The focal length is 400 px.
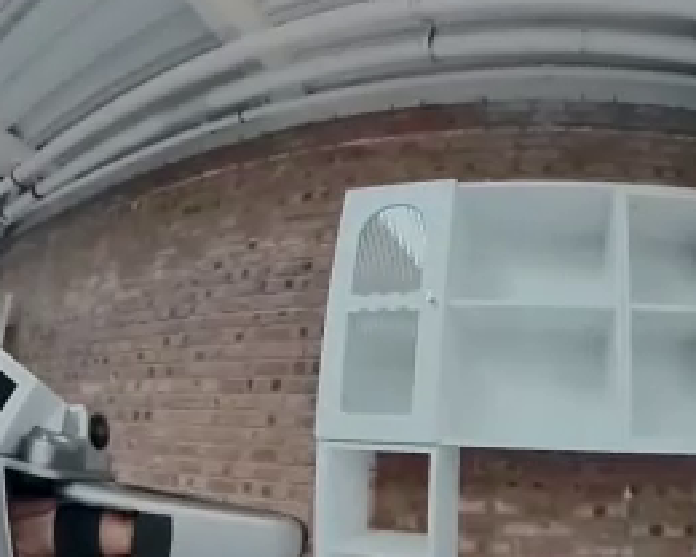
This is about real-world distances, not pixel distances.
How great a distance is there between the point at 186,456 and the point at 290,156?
1241 millimetres

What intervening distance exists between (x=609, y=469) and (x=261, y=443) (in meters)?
1.141

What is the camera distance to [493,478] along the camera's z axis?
3.220ft

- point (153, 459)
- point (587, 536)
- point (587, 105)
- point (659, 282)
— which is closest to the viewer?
point (587, 536)

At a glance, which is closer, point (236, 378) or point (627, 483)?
point (627, 483)

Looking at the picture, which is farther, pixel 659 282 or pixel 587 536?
pixel 659 282

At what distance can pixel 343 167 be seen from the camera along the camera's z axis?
1.703 meters

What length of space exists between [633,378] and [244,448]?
1285 mm

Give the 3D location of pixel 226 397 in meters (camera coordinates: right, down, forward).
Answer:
(-0.458, 0.402, 1.521)

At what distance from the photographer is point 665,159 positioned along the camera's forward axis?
3.804ft

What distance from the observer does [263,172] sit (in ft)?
6.241

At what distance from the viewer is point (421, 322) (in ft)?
3.028

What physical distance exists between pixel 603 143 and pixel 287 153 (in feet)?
4.090

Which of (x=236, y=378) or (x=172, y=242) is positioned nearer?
(x=236, y=378)

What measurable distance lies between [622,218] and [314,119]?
1.408 metres

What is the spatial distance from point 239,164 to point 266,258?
0.570 m

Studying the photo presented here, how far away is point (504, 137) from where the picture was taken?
57.18 inches

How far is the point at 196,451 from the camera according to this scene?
4.937 feet

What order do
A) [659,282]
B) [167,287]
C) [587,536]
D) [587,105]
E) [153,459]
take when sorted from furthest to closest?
[167,287]
[153,459]
[587,105]
[659,282]
[587,536]

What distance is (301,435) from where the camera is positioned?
1.320m

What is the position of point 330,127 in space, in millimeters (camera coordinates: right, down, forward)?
(-93, -630, 1847)

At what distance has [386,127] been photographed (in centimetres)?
170.8

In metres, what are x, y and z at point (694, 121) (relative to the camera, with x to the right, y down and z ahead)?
(1.158, -0.699, 1.178)
